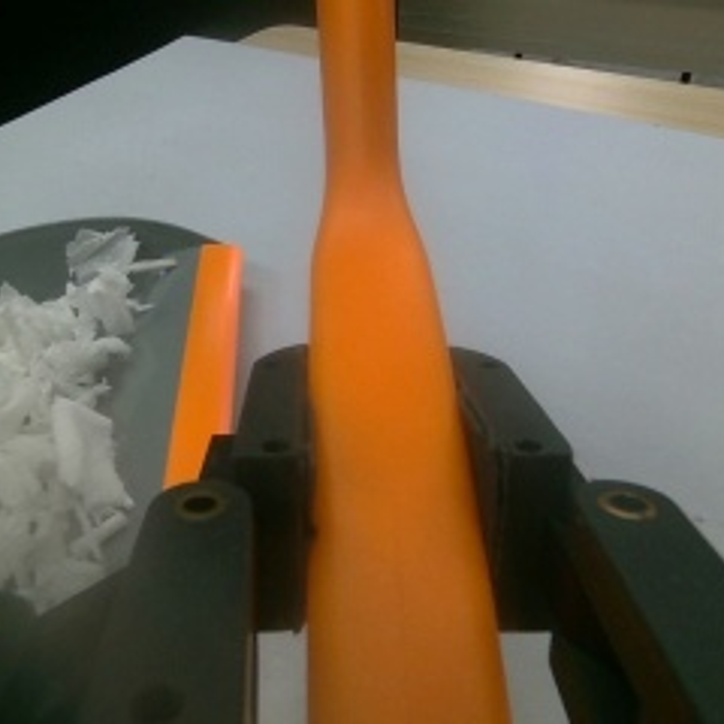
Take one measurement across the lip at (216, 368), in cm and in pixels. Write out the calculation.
Real span ≈ 2.0 cm
Opposite edges: (181, 363), (237, 371)
Span in the image = √((237 − 181)² + (371 − 363)²) = 57 px
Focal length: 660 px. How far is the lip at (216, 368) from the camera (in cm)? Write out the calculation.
Depth = focal length × real span ÷ span in the image = 660 × 2.0 ÷ 57 = 23.2 cm
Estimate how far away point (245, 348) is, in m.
0.258
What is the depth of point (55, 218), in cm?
36.1
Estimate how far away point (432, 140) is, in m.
0.358
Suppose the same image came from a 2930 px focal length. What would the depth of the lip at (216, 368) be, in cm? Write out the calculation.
Depth = focal length × real span ÷ span in the image = 2930 × 2.0 ÷ 57 = 102.8 cm
